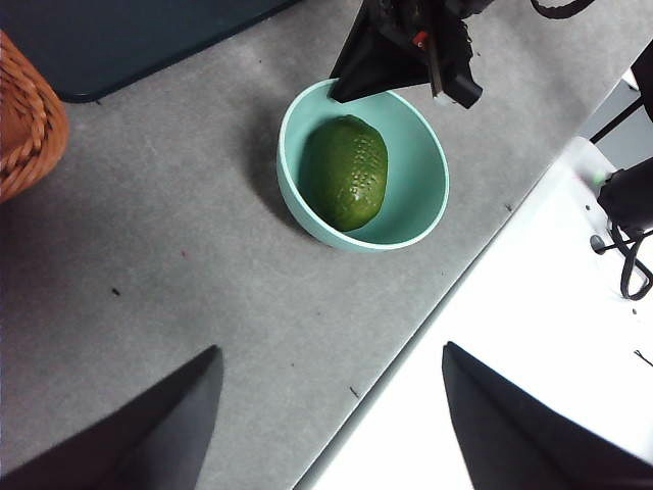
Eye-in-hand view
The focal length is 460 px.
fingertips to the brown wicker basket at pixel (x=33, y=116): 192 millimeters
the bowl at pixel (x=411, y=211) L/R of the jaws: right
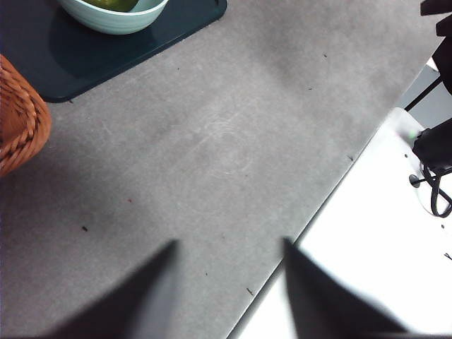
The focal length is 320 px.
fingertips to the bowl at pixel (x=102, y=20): 281 millimeters
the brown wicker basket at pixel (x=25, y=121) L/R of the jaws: left
